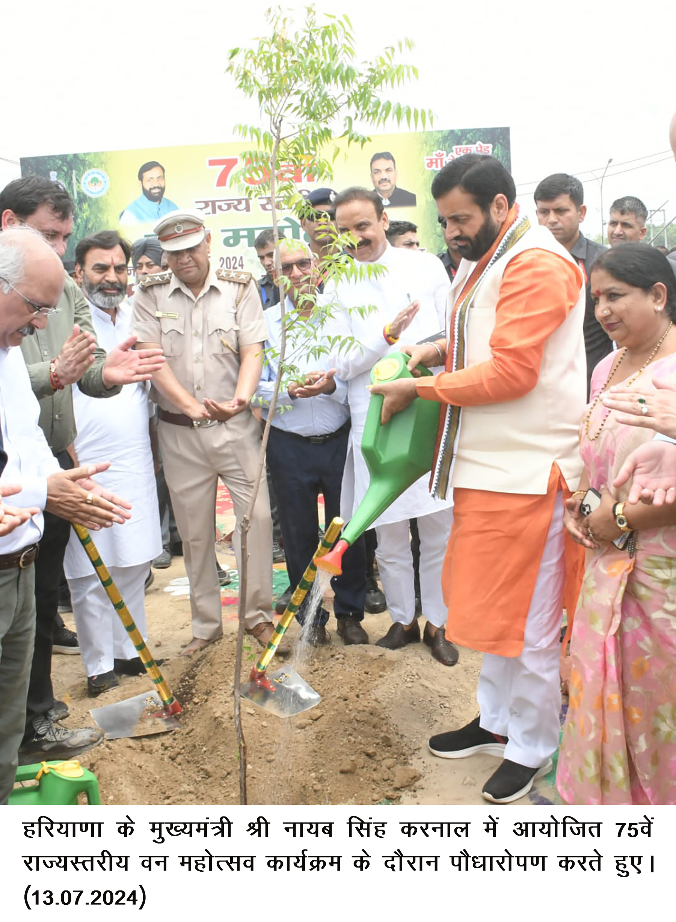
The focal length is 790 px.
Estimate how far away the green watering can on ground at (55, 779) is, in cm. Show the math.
Edges: (9, 797), (100, 797)
Actual size ≈ 26.2 cm
Size in the image = 100 − 9 = 91 px
Distance from the camera = focal length × actual size / size in the image = 790 × 26.2 / 91 = 227.5 cm
